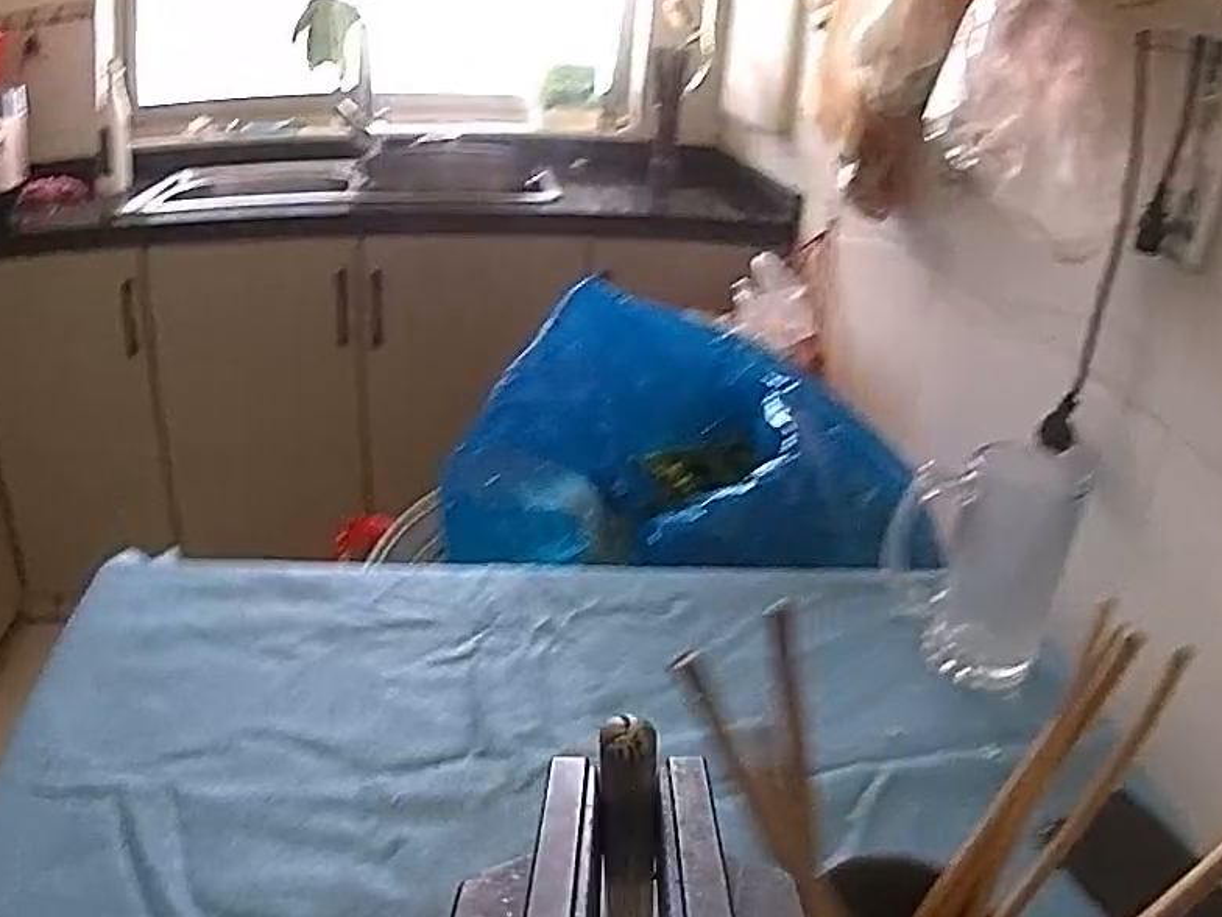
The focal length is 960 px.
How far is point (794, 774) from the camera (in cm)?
29.8
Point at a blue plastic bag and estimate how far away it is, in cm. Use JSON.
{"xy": [624, 392], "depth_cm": 92.8}
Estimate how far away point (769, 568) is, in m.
0.79
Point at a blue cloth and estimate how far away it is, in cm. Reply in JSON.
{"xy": [243, 800], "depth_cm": 47.3}
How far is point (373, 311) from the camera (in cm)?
149.1
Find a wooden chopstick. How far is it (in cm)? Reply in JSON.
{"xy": [1161, 694], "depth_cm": 29.9}
